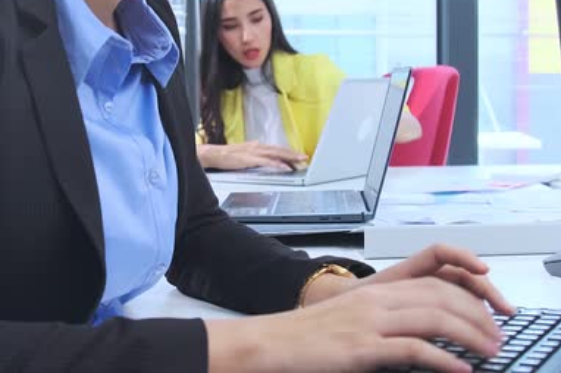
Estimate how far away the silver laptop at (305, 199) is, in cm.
133.4
